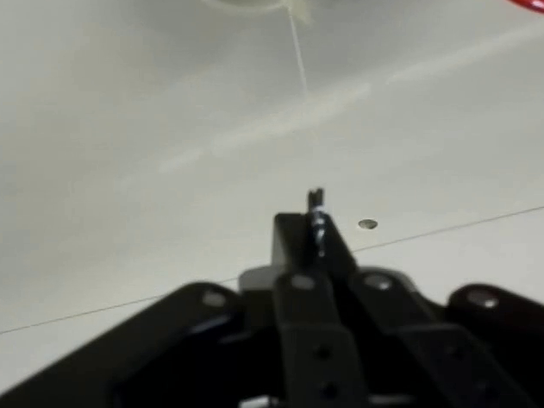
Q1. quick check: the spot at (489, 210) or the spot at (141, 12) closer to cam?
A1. spot at (141, 12)

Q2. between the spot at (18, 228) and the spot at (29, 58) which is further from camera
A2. spot at (18, 228)

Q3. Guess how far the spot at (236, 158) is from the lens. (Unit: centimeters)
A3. 42.6

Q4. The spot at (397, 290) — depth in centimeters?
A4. 13.1

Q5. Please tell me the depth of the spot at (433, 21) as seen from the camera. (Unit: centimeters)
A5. 33.7

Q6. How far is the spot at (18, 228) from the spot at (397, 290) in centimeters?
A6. 43.1

